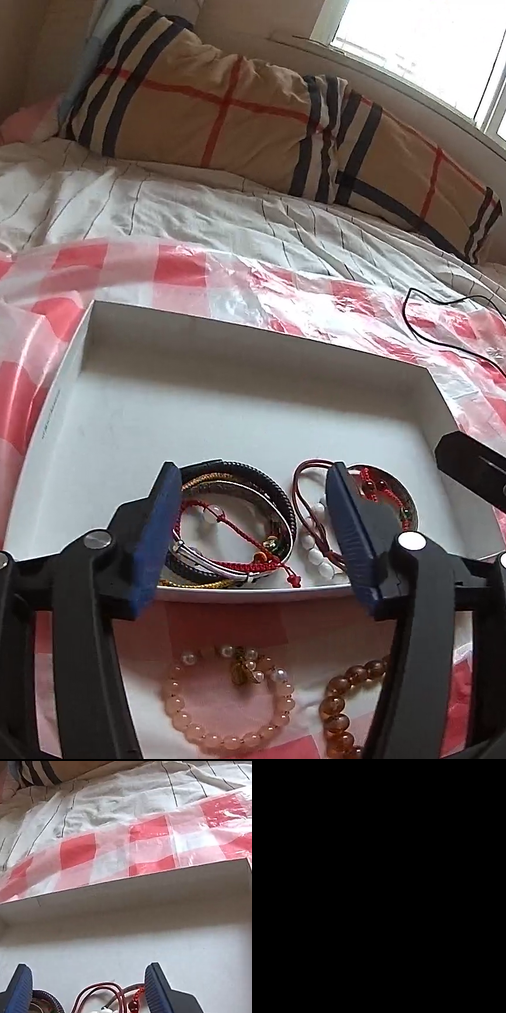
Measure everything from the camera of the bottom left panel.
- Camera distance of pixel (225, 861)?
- approx. 22.4 cm
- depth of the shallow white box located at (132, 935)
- approx. 24.6 cm
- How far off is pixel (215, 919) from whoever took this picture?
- approx. 22.6 cm
